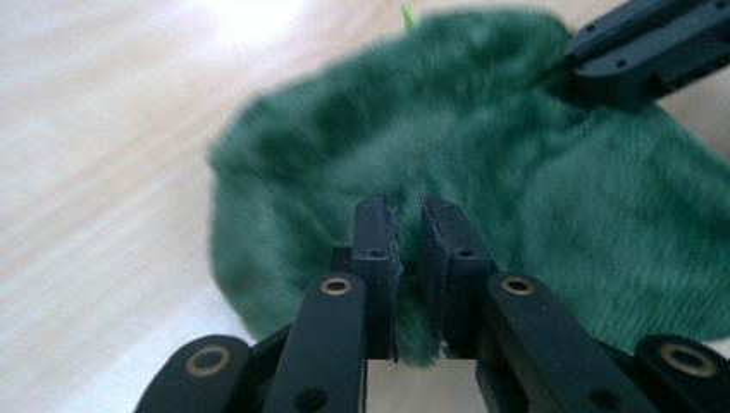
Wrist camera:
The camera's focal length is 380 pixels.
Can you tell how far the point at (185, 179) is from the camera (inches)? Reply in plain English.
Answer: Measured from the camera, the point at (185, 179) is 6.7 in away.
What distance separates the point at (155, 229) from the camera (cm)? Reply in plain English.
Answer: The range from the camera to the point at (155, 229) is 15.9 cm.
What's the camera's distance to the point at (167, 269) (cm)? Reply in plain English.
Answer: The depth of the point at (167, 269) is 15.3 cm.
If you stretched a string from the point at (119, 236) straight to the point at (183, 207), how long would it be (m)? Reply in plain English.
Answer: The real-world distance between the point at (119, 236) and the point at (183, 207) is approximately 0.028 m.
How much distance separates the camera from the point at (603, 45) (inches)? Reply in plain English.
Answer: The estimated depth of the point at (603, 45) from the camera is 4.8 in.
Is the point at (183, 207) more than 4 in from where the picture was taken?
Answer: yes
